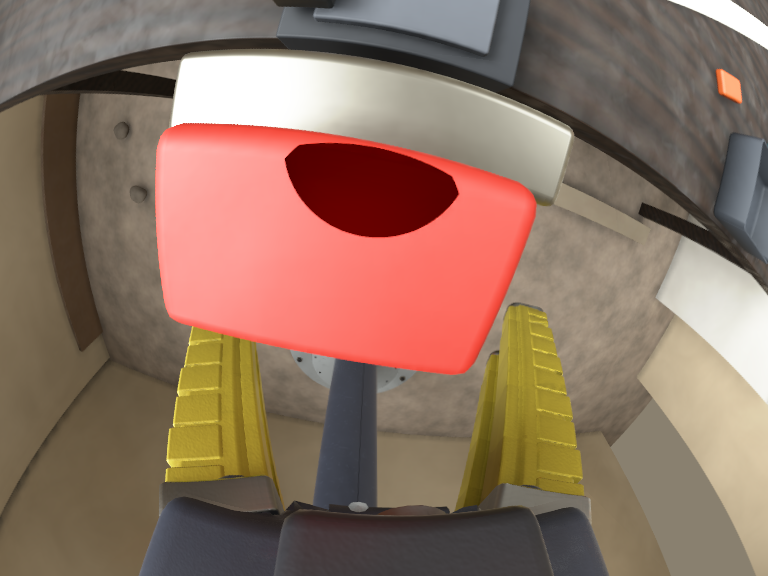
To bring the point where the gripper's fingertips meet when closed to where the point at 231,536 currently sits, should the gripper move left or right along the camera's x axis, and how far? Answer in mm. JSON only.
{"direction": "left", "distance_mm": 22}

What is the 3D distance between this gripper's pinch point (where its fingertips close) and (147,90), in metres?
0.902

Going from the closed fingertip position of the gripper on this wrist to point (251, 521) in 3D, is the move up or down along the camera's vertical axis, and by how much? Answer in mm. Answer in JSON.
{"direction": "down", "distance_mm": 22}

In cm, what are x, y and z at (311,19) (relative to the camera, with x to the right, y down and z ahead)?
(-3.7, -13.8, 10.8)

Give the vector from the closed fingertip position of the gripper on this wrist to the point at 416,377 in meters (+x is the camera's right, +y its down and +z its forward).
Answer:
(0.144, 0.369, 1.113)

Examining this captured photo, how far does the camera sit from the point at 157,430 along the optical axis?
1.036 metres

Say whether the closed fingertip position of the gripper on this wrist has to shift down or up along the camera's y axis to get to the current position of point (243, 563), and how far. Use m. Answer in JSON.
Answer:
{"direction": "down", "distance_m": 0.025}

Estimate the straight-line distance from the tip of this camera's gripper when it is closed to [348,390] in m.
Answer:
0.731

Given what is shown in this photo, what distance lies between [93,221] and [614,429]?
3.459m

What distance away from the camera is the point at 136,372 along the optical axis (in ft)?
4.148

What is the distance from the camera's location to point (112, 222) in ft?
2.929

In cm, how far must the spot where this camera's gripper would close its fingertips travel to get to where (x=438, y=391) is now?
127.0

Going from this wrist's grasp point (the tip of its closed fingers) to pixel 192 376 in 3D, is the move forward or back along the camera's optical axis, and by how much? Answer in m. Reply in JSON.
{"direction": "back", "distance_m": 0.076}

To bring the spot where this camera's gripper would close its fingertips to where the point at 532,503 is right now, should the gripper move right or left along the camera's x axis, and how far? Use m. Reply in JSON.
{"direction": "right", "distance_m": 0.035}

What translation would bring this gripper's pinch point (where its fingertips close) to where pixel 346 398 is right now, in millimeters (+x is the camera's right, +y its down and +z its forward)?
(-100, 287, 644)

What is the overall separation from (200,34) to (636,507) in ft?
7.934

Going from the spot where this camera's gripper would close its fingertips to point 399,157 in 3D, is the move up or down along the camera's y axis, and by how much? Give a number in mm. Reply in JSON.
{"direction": "up", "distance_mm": 35}

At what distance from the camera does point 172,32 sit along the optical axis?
12.0cm

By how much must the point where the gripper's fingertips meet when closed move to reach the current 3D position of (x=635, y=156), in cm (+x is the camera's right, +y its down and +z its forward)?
(20.8, -12.6, 2.2)

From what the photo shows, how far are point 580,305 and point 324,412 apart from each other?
4.220 feet
